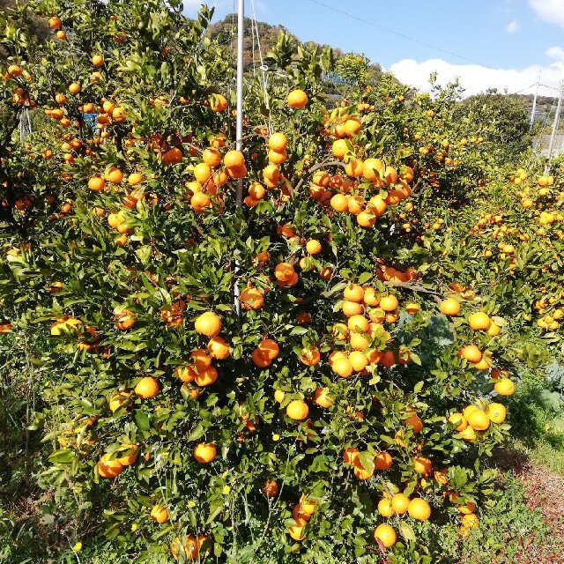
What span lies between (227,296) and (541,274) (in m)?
3.42

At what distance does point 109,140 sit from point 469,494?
173 inches

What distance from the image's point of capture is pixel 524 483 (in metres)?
3.71

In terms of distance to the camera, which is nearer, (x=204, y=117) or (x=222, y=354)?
(x=222, y=354)

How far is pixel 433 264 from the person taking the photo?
88.0 inches

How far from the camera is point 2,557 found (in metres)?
2.27

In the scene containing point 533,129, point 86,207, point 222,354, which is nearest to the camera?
point 222,354

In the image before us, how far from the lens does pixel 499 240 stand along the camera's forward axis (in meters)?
4.77

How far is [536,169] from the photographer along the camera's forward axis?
5.03m

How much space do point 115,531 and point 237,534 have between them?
2.10ft

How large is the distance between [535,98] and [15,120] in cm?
3259

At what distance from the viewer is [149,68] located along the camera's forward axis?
6.57 ft

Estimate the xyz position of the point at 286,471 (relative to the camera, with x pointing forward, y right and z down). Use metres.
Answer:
(2.08, 0.02, 0.95)

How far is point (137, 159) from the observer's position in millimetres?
2486

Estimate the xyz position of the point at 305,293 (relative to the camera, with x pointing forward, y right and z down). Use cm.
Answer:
(279, 16, 8)

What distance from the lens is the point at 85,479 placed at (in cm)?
219

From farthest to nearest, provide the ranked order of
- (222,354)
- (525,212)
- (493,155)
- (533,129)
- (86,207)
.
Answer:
(533,129), (493,155), (525,212), (86,207), (222,354)

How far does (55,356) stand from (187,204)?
3.52 ft

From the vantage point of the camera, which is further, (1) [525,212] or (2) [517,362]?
(1) [525,212]

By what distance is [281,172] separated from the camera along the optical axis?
2.20 meters

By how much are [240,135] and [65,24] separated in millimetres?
2923

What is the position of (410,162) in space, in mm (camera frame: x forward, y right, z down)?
(6773, 2106, -1961)

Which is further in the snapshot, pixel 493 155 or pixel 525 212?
pixel 493 155
